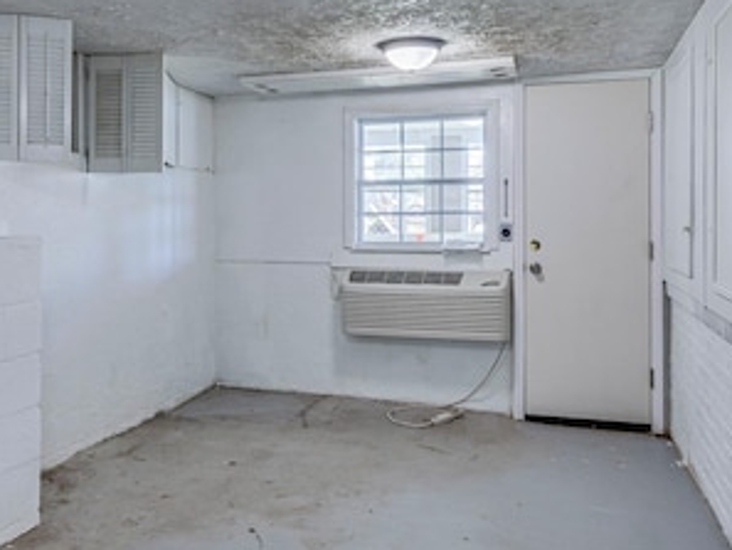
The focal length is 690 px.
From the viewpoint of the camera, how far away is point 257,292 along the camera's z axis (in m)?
5.04

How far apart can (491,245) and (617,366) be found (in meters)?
1.04

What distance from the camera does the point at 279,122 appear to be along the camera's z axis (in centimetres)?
483

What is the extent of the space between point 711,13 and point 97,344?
11.2 feet

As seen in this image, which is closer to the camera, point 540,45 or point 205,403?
point 540,45

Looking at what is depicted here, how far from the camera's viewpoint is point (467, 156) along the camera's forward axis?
4514 mm

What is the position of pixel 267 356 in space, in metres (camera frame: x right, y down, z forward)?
(-0.72, 0.58, 5.07)

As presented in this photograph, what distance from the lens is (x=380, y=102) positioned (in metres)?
4.57

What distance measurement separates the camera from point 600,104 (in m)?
4.13

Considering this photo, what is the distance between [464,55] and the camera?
364cm

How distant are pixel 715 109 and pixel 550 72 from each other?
1679mm

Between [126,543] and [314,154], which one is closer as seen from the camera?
[126,543]

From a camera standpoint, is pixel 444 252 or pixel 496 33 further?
pixel 444 252

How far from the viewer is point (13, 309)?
2.70 m

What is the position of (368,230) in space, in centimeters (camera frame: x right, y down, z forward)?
(1, -32, 478)

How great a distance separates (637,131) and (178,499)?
3.21 meters

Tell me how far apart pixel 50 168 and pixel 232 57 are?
3.69 feet

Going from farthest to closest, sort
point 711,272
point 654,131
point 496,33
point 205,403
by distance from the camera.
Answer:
point 205,403, point 654,131, point 496,33, point 711,272

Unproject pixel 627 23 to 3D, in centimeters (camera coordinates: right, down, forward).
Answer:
(118, -115, 306)

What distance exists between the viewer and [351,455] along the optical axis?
3.77 metres

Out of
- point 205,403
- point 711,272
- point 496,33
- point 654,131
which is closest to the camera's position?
point 711,272

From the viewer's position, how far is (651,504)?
3.17 metres

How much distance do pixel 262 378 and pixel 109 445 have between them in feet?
4.52
